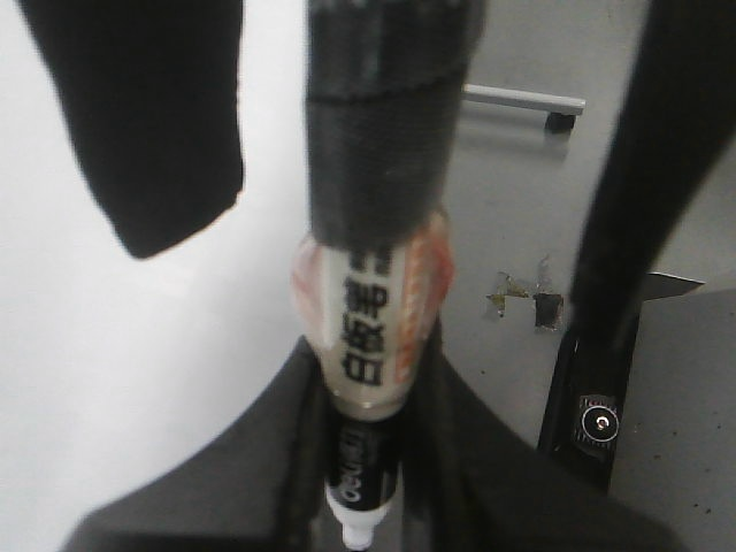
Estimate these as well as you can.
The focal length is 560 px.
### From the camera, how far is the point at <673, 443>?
26.1 inches or so.

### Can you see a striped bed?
no

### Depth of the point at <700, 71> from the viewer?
About 5.1 inches.

